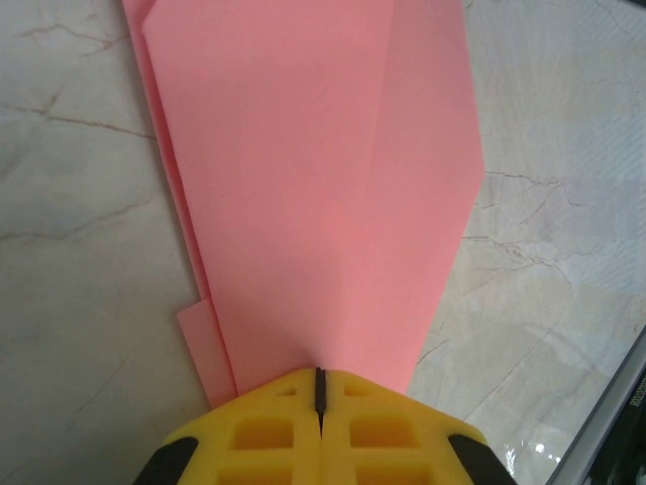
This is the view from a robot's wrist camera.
Could you check if point [257, 430] is closer to the camera than 30 millimeters? No.
From where the camera is, is point [461, 76] the more distant one compared to point [242, 296]? Yes.
Let me know whether point [541, 47] is farther from the camera than 100 millimeters. Yes.
Tell me the distance from the viewpoint to point [441, 235]. Approximately 122 millimeters.
Depth estimate for point [143, 215], please. Approximately 66 millimeters.
